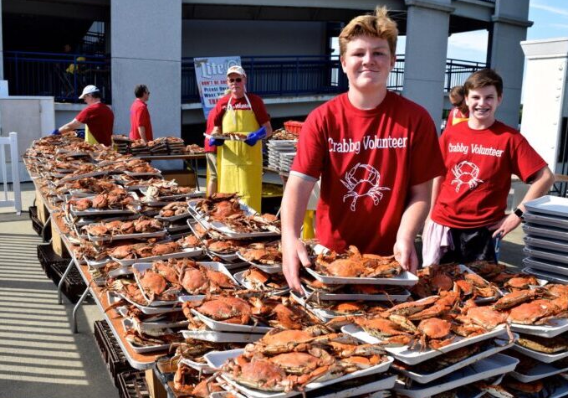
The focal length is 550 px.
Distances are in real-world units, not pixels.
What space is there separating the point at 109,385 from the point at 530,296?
321 cm

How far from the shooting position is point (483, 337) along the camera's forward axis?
1957mm

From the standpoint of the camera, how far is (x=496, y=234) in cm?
390

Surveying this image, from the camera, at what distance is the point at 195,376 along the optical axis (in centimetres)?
214

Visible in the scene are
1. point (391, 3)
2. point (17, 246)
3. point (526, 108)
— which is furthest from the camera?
point (391, 3)

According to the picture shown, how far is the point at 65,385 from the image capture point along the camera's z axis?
4.17 m

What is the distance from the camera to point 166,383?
2.15 metres

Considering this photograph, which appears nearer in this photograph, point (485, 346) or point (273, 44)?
point (485, 346)

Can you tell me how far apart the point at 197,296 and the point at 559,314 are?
5.11ft

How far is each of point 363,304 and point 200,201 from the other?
6.93 feet

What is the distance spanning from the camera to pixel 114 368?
3.68 metres

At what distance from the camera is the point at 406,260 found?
2.47m

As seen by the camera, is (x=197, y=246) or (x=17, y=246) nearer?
(x=197, y=246)

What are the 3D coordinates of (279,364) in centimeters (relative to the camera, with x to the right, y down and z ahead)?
(-1, 52, 171)

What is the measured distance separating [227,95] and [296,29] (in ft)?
48.4

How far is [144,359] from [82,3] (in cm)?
1592

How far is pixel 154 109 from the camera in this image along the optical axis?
50.9 ft

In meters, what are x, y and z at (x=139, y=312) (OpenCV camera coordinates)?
(-0.71, 0.55, 2.66)

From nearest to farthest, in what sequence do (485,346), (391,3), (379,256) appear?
1. (485,346)
2. (379,256)
3. (391,3)

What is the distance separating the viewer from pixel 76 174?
5.93 metres

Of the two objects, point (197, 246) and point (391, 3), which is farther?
point (391, 3)

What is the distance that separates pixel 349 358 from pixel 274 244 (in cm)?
155

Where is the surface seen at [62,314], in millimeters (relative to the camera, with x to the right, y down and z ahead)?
(-2239, 1166, 5494)
